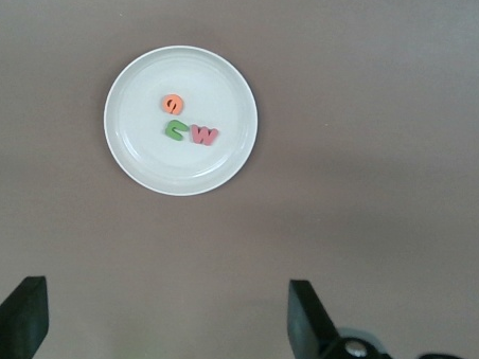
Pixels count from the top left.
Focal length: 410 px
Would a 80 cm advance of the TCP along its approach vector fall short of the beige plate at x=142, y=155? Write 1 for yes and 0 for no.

0

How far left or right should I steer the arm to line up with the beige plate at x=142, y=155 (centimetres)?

left: 6.2

